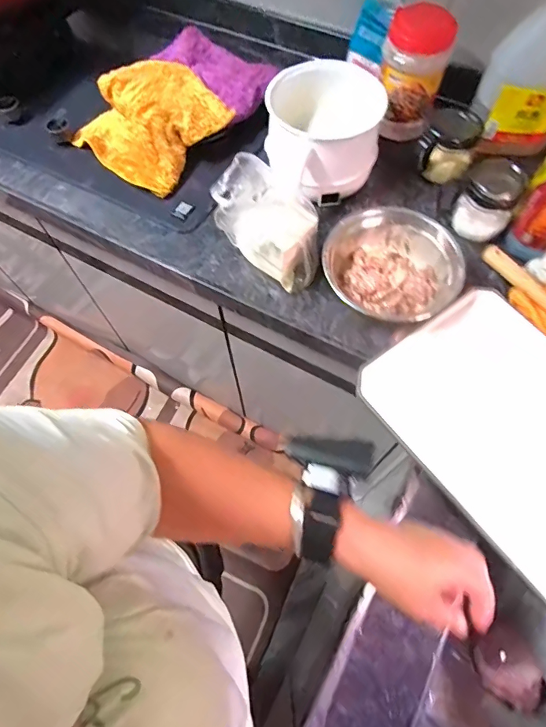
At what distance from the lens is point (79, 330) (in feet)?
4.642

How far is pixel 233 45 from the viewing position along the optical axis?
845 millimetres

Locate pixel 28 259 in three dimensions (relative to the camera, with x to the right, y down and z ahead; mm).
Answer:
(-904, -385, 1594)

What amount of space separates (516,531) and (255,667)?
2.644 feet

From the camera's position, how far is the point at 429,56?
2.060 ft

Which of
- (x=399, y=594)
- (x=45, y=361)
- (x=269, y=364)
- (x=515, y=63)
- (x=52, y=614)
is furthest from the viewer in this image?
(x=45, y=361)

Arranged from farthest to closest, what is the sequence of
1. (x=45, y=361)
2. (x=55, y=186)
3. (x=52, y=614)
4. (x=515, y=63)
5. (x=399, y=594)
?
(x=45, y=361) > (x=55, y=186) > (x=515, y=63) > (x=399, y=594) > (x=52, y=614)

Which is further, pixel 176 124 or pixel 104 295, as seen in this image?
pixel 104 295

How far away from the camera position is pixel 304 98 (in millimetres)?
618

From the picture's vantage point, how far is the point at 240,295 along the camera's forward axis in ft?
2.050

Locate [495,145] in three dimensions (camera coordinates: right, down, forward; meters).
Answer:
(0.351, -0.343, 0.681)

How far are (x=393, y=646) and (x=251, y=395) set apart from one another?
2.979 ft

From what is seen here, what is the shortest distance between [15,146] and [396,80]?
0.641m

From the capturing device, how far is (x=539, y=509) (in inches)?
20.35

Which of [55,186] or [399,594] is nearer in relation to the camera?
[399,594]

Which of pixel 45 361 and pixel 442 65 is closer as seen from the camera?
pixel 442 65

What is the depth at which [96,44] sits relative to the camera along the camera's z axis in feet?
2.853

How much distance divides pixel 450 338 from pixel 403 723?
432 millimetres

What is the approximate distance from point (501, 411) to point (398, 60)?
525mm

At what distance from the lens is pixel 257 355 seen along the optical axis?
1294mm

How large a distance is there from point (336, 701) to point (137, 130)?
0.843 metres

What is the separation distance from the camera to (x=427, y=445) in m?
0.557

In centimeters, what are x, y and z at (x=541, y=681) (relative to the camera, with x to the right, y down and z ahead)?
(31.7, 37.6, 51.0)
